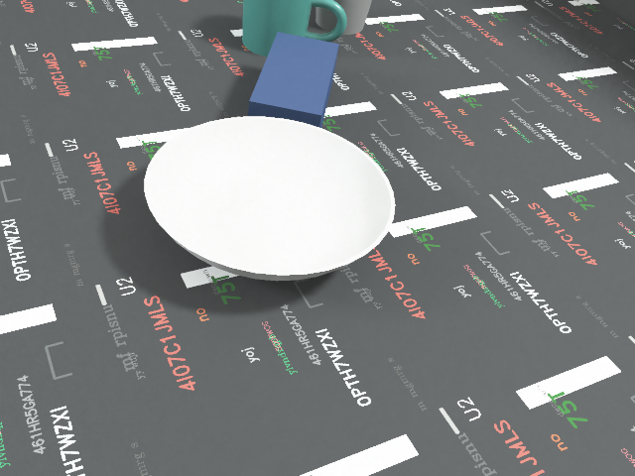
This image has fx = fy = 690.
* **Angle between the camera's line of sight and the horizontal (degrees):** 42°
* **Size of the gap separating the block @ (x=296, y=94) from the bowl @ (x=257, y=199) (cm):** 1 cm
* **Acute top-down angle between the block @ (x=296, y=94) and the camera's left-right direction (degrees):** 82°
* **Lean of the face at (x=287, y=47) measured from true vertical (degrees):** 90°
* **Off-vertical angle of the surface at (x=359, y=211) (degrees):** 47°
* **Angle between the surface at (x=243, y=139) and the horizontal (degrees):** 52°
